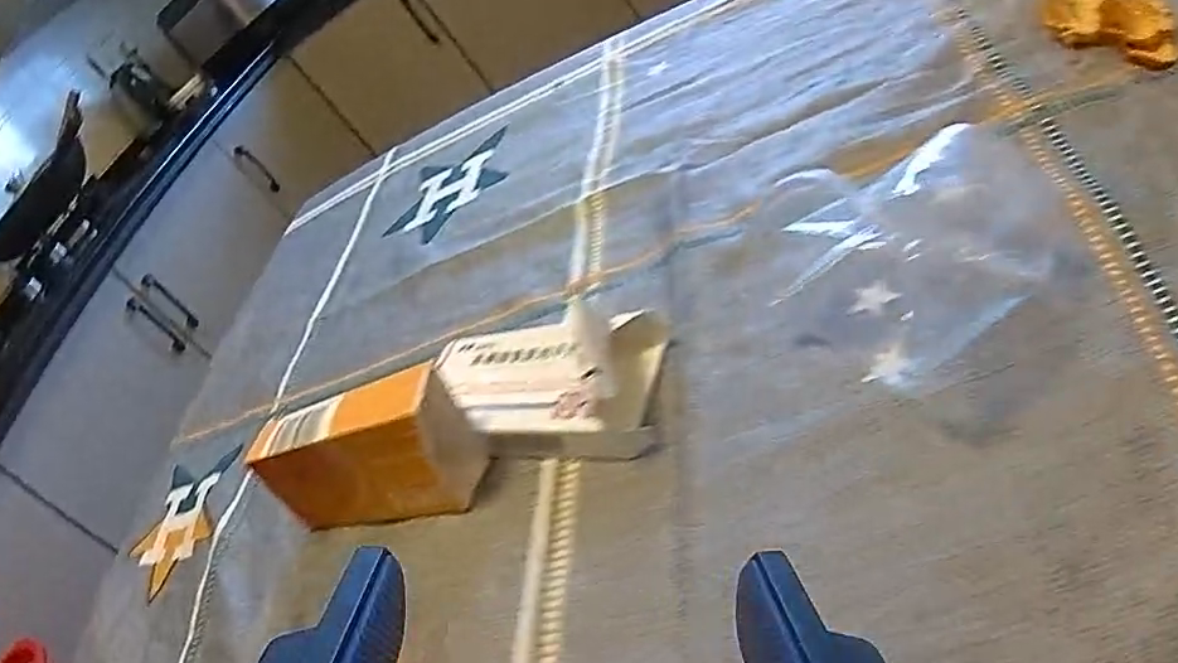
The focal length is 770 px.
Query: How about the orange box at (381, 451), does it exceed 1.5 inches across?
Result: Yes.
